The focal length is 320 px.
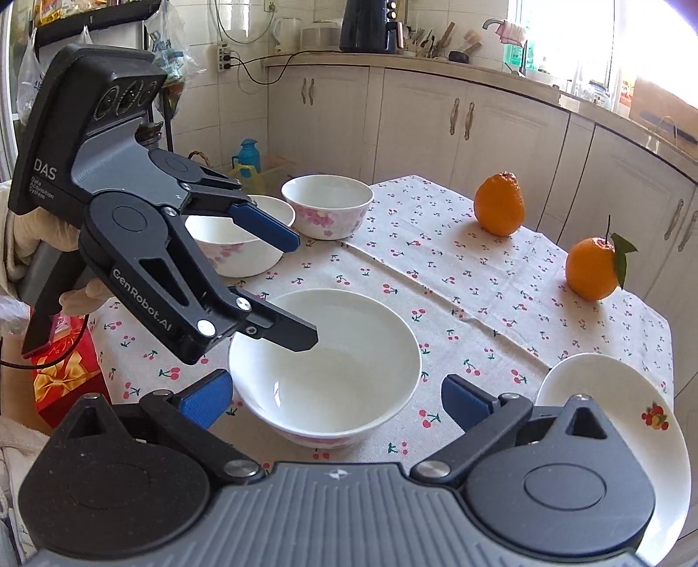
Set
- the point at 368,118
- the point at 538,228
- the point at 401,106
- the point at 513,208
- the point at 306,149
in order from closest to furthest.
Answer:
1. the point at 513,208
2. the point at 538,228
3. the point at 401,106
4. the point at 368,118
5. the point at 306,149

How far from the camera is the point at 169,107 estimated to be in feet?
3.423

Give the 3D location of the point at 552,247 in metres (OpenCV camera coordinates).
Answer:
(0.342, -0.084, 0.433)

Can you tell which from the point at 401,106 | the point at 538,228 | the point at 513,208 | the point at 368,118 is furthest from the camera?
the point at 368,118

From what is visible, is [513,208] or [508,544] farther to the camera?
[513,208]

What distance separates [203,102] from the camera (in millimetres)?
1406

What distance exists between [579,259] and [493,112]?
0.813 m

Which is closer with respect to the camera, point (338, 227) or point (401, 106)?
point (338, 227)

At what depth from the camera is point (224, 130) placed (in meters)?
1.588

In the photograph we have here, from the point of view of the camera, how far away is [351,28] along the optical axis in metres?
1.053

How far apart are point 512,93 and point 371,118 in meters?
0.630

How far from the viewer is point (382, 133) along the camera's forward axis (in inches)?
48.67

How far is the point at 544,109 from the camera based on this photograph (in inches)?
28.61

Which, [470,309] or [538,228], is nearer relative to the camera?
[470,309]

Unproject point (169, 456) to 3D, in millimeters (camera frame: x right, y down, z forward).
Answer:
(-35, 32, 55)

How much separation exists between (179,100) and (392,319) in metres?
1.395

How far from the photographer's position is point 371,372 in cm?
20.8

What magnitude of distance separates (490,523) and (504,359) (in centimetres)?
25.3

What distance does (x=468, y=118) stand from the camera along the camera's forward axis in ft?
3.082

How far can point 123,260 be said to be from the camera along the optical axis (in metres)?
0.100

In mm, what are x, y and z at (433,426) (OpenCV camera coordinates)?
(66, 88, 207)

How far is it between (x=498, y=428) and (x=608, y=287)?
37.9 cm

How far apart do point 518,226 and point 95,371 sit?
2.097ft
